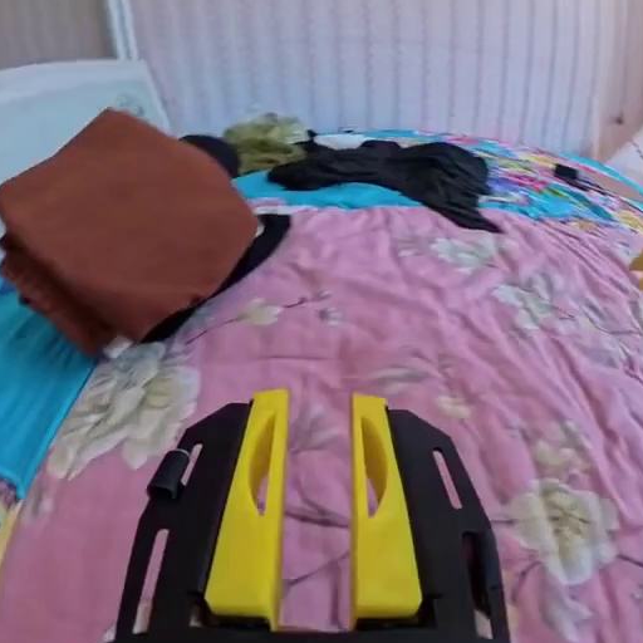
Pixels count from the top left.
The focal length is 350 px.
Depth reading at the surface at (266, 363)?

355 mm

What's the camera's distance to the surface at (200, 106)?

1620 mm

What is the distance between the camera and the surface at (534, 210)?

797 mm

How far off is the surface at (226, 513) from whoever took this picture?

70 mm

Between the surface at (185, 335) and the surface at (276, 171), which is at greater depth?

the surface at (276, 171)

Can you tell how far the surface at (206, 368) is from the camera?

354 mm

